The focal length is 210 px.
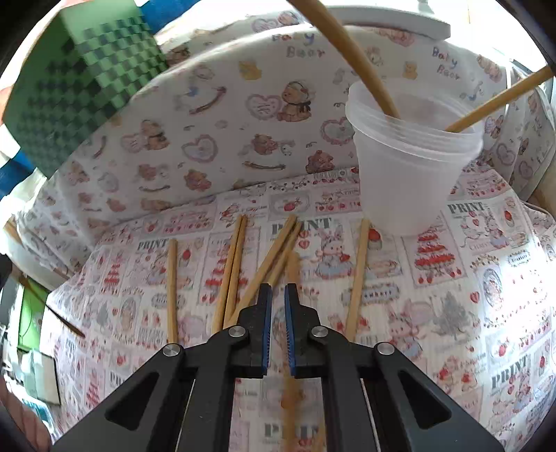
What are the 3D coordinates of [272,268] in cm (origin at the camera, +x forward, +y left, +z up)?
(16.9, 0.4, -2.7)

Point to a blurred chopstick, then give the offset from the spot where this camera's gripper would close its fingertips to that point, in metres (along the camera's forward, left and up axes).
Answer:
(294,275), offset (0.034, -0.011, 0.005)

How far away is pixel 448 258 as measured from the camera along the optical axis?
0.134 m

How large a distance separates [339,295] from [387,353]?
0.272 ft

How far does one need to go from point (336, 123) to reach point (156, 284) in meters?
0.233

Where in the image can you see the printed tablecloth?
(487, 313)

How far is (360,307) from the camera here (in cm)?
13.7

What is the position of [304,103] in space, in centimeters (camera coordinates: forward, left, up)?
(15.0, -2.2, 10.8)

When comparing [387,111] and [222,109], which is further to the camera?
[222,109]

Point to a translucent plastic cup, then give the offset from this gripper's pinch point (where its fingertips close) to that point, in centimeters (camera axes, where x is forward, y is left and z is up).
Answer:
(410, 163), offset (-3.6, -7.0, 7.4)

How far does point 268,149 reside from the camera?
0.624 ft

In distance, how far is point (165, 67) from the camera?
0.169 m

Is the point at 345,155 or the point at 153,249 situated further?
the point at 153,249

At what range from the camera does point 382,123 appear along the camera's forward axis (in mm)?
89

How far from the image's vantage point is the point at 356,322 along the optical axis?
0.131 metres

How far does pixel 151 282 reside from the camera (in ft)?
0.631

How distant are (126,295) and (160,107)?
0.199 m

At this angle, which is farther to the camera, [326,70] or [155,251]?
[155,251]

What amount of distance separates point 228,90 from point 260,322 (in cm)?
16.3

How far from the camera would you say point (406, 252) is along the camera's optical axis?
0.488 ft
